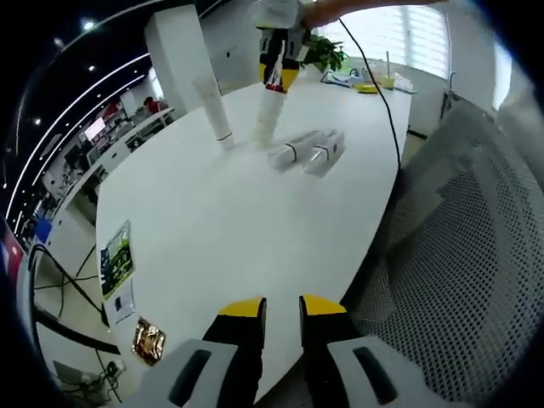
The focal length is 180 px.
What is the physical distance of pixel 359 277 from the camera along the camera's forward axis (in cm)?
16.6

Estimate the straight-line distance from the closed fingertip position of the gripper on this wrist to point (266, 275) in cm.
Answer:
6.5

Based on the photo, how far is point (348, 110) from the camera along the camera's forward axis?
0.45 meters

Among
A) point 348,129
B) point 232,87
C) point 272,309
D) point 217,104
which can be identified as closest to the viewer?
point 272,309

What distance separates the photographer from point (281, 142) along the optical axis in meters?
0.36

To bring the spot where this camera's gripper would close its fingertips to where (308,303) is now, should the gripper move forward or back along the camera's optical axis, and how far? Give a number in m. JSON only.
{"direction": "back", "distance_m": 0.031}

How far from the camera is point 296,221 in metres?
0.23

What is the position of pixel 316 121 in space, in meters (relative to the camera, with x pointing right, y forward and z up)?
(0.094, 0.415, 0.243)

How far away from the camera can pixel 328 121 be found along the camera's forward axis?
0.41 m

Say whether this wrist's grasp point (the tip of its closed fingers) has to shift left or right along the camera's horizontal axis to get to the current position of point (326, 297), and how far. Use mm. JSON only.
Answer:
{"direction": "right", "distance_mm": 48}

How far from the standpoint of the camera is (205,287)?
0.19 meters

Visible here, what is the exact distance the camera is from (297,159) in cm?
30.6

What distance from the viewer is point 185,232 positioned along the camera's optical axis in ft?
0.81

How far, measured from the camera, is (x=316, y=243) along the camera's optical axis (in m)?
0.20

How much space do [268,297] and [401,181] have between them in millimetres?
255

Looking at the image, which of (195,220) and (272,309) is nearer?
(272,309)

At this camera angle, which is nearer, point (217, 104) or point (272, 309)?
point (272, 309)

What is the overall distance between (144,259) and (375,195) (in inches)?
14.62

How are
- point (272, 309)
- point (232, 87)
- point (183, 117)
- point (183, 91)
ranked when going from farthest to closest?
point (232, 87) > point (183, 91) > point (183, 117) > point (272, 309)

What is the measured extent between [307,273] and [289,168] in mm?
183

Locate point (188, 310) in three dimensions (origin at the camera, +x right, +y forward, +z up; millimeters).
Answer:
(-108, 170, -112)

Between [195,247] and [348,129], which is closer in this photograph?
[195,247]

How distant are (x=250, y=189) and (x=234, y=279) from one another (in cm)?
14.4

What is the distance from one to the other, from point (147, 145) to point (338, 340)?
3.364ft

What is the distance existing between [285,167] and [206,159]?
204 millimetres

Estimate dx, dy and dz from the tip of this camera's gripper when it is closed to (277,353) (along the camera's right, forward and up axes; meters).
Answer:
(0.000, 0.008, -0.078)

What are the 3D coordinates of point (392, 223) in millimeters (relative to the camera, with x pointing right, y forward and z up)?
(143, 199, -11)
